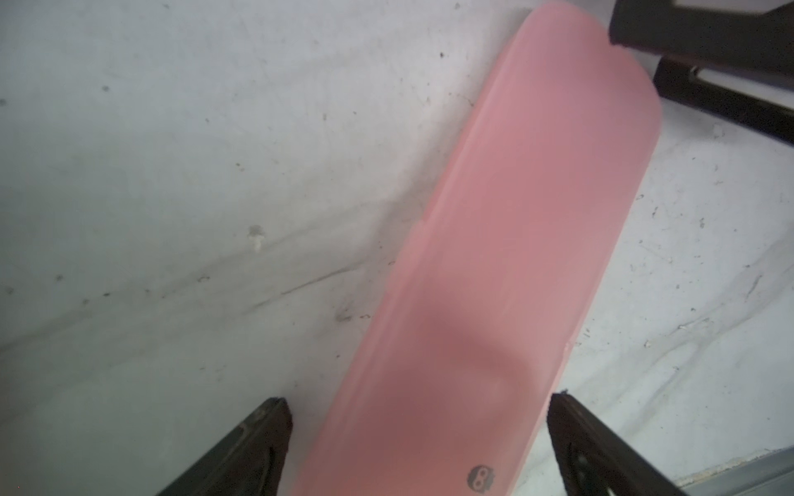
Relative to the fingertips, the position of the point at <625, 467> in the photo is lower.
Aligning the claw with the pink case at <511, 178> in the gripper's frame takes 0.04 m to the right and 0.06 m up.
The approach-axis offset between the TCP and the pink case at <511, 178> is 0.05 m.
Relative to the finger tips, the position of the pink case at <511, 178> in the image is higher.
